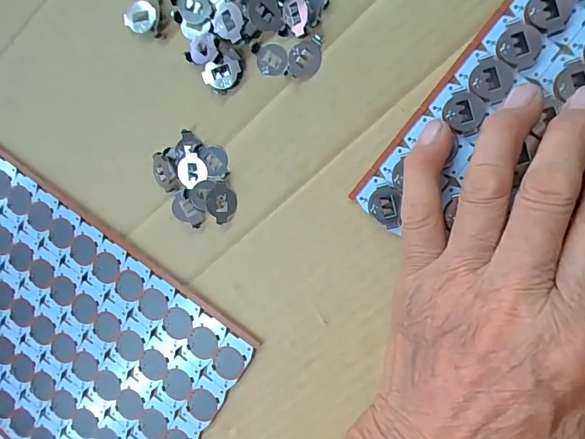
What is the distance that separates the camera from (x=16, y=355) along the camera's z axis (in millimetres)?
272

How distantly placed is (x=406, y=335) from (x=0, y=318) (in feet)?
0.819

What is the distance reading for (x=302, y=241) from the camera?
0.225 m

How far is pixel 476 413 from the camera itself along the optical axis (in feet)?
0.529

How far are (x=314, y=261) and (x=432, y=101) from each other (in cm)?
9.6

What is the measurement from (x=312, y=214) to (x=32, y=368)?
19.9 cm

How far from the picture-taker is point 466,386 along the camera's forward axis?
6.43 inches

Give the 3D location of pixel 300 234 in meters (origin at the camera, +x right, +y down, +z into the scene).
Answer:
(0.004, 0.008, 0.225)

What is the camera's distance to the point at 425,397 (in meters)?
0.173

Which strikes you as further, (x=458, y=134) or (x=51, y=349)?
(x=51, y=349)

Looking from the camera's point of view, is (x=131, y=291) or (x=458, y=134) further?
(x=131, y=291)

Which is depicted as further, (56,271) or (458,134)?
(56,271)

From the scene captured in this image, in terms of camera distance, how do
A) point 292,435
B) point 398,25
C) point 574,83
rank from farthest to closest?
1. point 292,435
2. point 398,25
3. point 574,83

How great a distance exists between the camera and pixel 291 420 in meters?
0.229

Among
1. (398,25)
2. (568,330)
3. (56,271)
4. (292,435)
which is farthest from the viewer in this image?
(56,271)

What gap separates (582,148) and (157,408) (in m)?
0.244

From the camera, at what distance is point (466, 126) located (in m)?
0.195

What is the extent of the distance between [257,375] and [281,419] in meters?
0.026

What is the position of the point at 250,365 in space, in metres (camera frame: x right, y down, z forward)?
(-0.022, 0.078, 0.232)

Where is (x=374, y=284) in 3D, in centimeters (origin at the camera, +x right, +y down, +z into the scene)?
(4.1, 3.2, 21.5)

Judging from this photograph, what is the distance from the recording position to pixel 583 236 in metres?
0.156

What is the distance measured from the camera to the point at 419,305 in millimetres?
179

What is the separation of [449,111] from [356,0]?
2.84 inches
